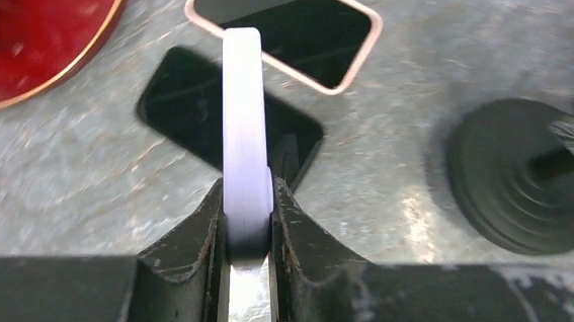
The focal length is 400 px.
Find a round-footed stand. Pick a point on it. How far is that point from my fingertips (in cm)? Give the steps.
Where the fingertips would meet: pixel (251, 188), depth ≈ 14.9 cm
Round-footed stand: pixel (509, 166), depth ≈ 27.0 cm
Forward = object depth - fingertip depth = 27.0 - 14.9 = 12.1 cm
Right of the fingertips ≈ 17.6 cm
Down from the fingertips ≈ 0.1 cm
Total distance = √(forward² + right² + down²) = √(12.1² + 17.6² + 0.1²) = 21.4 cm
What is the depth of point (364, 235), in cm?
30.7
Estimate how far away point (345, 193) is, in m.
0.31
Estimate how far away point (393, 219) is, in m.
0.31
